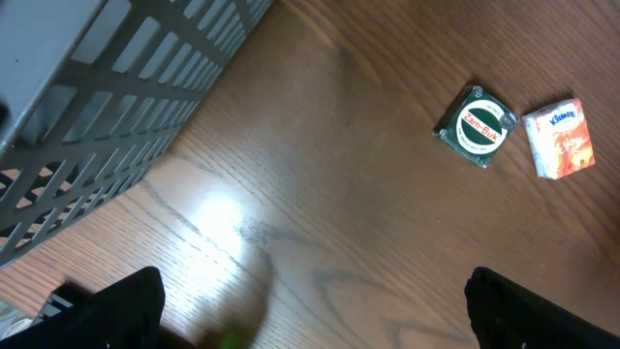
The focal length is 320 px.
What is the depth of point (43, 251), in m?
0.35
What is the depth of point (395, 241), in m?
0.37
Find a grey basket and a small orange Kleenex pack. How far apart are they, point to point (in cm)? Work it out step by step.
Grey basket: pixel (102, 97), depth ≈ 14.1 cm
Small orange Kleenex pack: pixel (556, 126), depth ≈ 32.1 cm
Difference across the image ≈ 34.7 cm
Depth difference = 32.1 − 14.1 = 18.0 cm
Total distance = √(difference across the image² + depth difference²) = √(34.7² + 18.0²) = 39.1 cm
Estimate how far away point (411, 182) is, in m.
0.36
